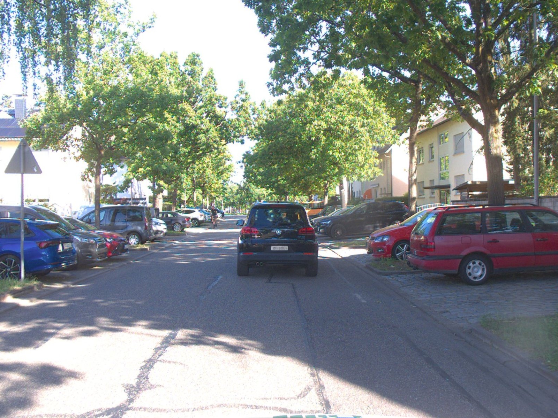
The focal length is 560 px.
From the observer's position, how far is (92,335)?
764 centimetres

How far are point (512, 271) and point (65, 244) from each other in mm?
9927

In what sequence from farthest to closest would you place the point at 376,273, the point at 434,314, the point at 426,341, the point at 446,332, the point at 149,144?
the point at 149,144, the point at 376,273, the point at 434,314, the point at 446,332, the point at 426,341

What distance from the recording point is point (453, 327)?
771 cm

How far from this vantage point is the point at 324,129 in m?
40.9

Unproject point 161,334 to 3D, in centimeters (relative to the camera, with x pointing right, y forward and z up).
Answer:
(-151, 726, -154)

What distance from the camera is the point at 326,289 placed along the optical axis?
11223 millimetres

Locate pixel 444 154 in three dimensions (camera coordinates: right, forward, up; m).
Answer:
(12.69, 43.07, 4.00)

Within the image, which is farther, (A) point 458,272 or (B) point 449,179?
(B) point 449,179

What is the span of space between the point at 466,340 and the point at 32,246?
9.98 meters

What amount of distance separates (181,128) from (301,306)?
4272cm

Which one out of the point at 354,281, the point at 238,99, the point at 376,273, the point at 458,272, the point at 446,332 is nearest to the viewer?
the point at 446,332

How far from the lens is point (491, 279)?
35.8ft

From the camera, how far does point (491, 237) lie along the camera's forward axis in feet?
35.5

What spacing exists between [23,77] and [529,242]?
1225cm

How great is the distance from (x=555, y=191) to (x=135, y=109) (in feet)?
56.7

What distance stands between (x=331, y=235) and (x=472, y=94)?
547 inches

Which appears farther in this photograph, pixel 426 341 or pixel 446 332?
pixel 446 332

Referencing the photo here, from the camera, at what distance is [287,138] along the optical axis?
46.0 m

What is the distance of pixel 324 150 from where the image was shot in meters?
38.4

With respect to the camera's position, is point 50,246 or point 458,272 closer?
point 458,272

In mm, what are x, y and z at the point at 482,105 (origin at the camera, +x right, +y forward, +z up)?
(5176, 14241, 2511)

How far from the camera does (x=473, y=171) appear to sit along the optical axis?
37209 millimetres
